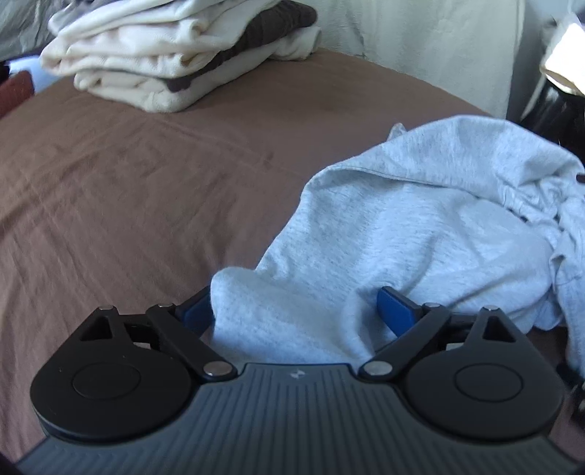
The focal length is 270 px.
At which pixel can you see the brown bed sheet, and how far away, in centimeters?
(110, 205), 17.7 centimeters

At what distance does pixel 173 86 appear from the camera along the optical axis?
0.220 m

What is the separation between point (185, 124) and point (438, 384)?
11.52 inches

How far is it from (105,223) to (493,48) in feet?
3.067

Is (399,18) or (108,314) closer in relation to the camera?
(108,314)

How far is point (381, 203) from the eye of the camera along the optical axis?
0.602 ft

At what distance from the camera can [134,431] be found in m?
0.035

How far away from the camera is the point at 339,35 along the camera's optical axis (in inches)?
24.84

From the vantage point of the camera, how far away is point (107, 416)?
0.037 meters

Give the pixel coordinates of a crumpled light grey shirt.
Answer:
(421, 227)

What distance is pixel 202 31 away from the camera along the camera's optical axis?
0.187 meters

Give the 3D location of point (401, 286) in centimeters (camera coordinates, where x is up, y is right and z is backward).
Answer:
(-3.3, 6.0, -14.5)

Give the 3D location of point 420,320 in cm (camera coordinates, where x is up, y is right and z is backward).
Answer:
(-3.2, 4.4, -8.6)

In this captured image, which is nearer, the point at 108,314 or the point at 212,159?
the point at 108,314

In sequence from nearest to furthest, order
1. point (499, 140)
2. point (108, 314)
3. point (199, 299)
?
point (108, 314)
point (199, 299)
point (499, 140)

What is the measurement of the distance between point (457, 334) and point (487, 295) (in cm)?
6.2

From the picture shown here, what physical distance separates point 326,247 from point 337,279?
0.069 ft

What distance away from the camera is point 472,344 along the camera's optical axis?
0.207 ft

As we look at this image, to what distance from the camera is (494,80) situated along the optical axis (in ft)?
1.796
